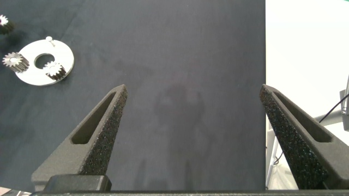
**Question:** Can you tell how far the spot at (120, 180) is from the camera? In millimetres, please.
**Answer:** About 394mm

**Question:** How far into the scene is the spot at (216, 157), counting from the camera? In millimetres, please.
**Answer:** About 438mm

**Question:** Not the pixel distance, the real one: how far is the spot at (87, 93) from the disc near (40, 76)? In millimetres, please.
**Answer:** About 124mm

